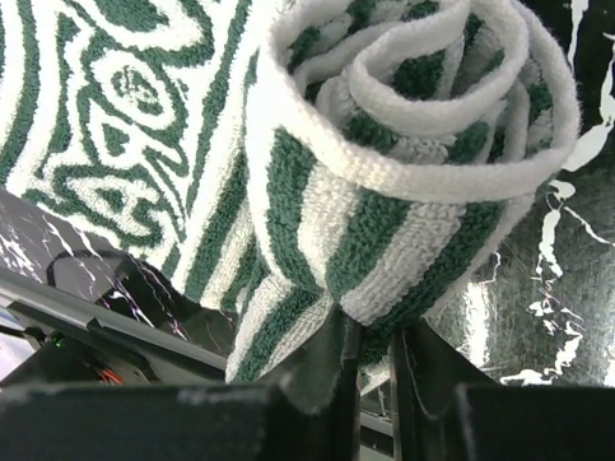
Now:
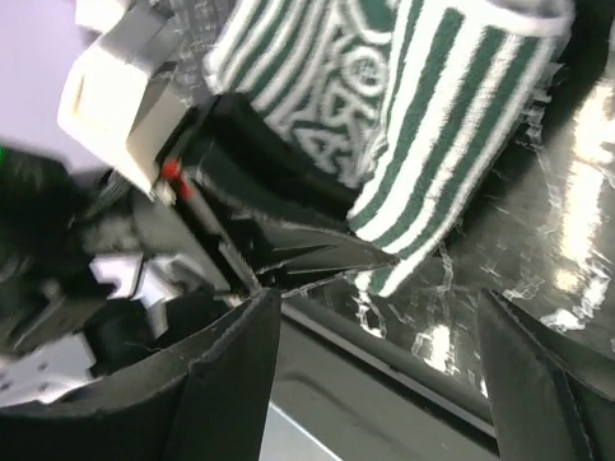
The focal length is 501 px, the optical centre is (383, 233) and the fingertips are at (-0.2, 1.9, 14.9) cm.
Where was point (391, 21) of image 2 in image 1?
[146, 13]
